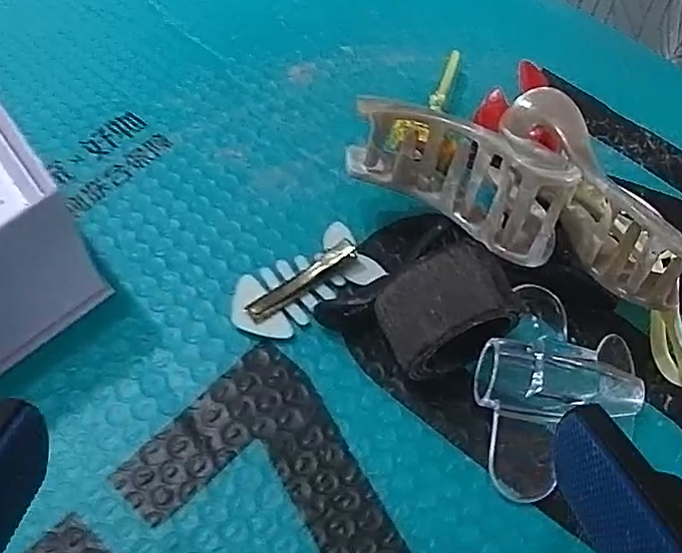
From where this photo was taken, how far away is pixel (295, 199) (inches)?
9.4 inches

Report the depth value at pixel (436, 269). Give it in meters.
0.181 meters

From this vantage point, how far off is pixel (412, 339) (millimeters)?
182 millimeters

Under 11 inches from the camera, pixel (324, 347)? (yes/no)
yes

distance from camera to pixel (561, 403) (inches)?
7.3 inches

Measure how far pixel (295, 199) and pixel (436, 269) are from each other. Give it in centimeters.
7.8 centimeters

